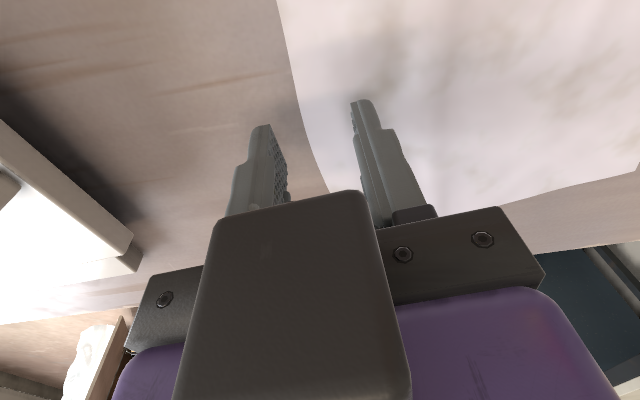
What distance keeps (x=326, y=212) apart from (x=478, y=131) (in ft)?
0.559

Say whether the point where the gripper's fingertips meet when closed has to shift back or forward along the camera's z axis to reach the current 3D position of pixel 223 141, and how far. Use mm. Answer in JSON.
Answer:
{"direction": "forward", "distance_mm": 25}

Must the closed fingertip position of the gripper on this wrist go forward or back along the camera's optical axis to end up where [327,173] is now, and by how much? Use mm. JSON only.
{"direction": "forward", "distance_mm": 47}

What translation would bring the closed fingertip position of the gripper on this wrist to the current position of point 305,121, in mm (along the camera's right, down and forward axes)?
(-6, -12, 18)

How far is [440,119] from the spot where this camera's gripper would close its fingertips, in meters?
0.079

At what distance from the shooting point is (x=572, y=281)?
1254mm

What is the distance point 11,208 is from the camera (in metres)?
0.158

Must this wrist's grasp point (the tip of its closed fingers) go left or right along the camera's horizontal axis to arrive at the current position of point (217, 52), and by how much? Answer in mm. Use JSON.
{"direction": "left", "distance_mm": 48}

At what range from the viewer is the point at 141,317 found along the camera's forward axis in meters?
0.074

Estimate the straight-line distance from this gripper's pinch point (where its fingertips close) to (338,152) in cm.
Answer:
3.8

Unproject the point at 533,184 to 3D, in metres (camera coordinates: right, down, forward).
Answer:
(0.161, -0.012, 0.223)

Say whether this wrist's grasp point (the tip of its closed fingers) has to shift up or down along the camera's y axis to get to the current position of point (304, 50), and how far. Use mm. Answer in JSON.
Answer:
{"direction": "up", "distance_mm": 40}

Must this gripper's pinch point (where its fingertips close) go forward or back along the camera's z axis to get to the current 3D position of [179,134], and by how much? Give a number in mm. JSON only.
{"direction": "forward", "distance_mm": 19}

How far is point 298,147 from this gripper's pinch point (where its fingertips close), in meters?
0.033

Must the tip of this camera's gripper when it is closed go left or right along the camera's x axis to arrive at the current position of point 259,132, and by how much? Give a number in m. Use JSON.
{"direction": "left", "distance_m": 0.027}

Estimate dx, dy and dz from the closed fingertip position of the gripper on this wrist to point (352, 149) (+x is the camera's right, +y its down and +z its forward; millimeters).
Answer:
(23, 1, 34)

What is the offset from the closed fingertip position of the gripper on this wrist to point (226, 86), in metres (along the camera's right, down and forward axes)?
(-0.047, -0.026, 0.001)

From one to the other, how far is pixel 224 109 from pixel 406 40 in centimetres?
10.1

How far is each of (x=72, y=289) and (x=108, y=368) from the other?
1.978m

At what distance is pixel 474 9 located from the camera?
13.7 cm
